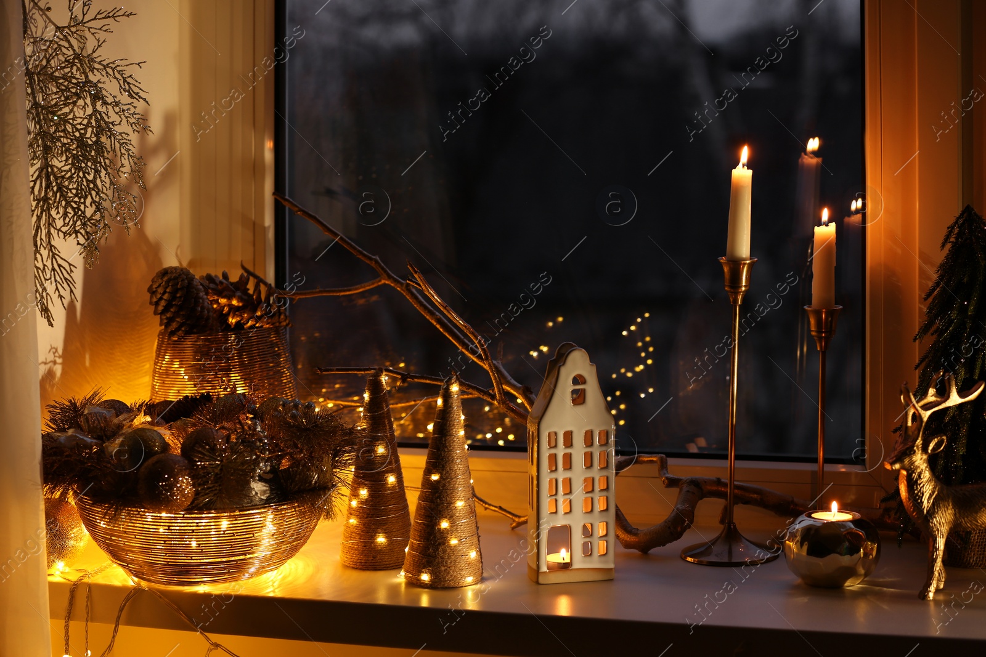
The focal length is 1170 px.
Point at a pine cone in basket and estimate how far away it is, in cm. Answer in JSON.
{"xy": [244, 302], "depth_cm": 122.9}
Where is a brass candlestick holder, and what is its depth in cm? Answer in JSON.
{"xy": [732, 536], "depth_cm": 115.4}
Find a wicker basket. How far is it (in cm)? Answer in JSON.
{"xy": [200, 540], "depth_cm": 104.5}
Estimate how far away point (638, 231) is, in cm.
130.2
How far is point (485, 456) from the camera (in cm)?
131.5
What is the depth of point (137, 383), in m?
1.305
